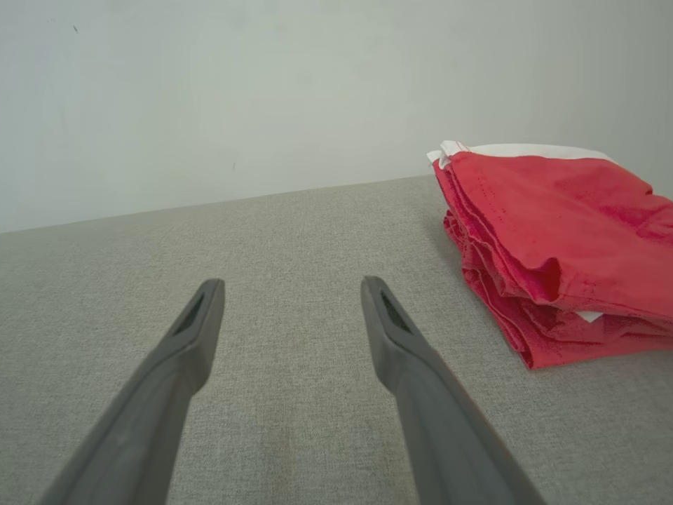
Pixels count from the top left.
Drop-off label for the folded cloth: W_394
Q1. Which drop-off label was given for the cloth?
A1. The drop-off label is W_394.

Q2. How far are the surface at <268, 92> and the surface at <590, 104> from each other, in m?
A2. 0.517

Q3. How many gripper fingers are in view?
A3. Two gripper fingers are in view.

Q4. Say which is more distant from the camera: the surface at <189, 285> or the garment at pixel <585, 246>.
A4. surface at <189, 285>

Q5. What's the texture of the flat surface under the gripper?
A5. It has a fine, woven-looking, speckled texture.

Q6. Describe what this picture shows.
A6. A gripper is over a grey fabric-like surface with a pile of folded red cloth on the right and a pale wall behind.

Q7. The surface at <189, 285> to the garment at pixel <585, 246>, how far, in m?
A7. 0.273

